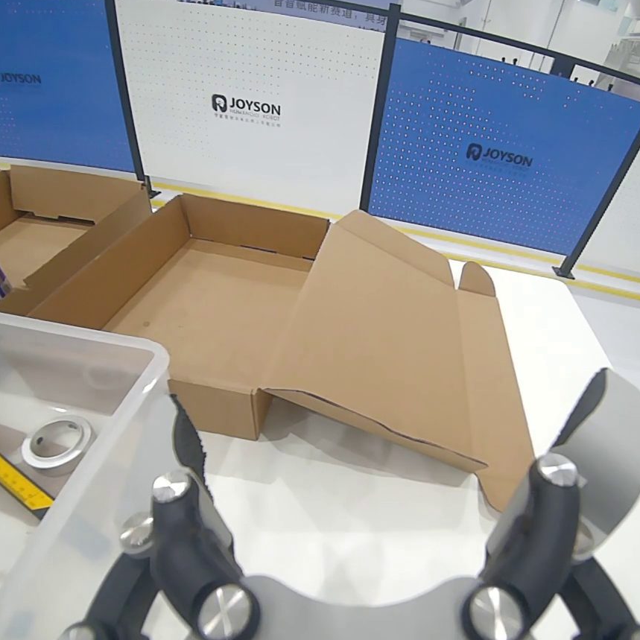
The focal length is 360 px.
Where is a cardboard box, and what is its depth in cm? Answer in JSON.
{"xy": [366, 336], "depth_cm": 36.1}
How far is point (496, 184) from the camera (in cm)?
217.8
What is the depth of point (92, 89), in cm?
197.3
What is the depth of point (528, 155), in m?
2.040
